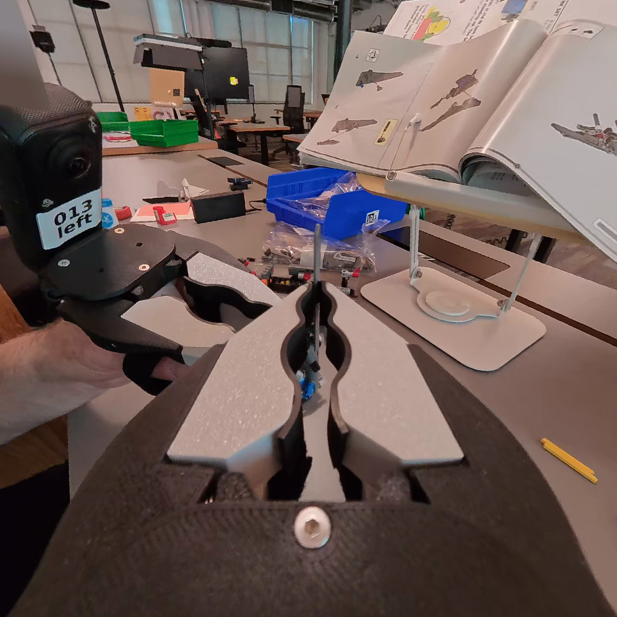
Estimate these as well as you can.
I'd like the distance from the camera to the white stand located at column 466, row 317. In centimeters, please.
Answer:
Maybe 42.3 centimeters.
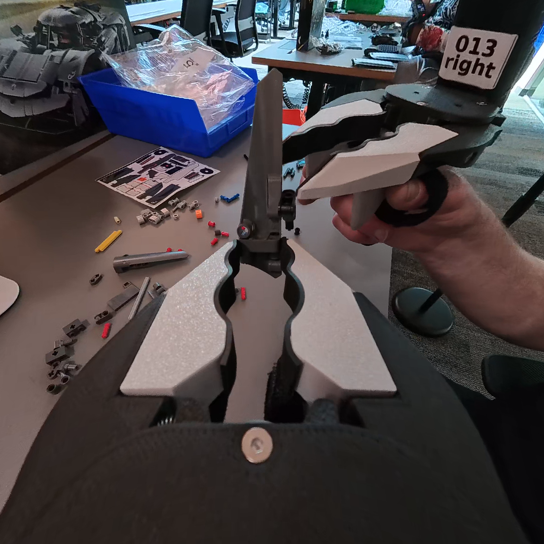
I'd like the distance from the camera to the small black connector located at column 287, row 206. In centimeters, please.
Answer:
Maybe 13.4 centimeters.
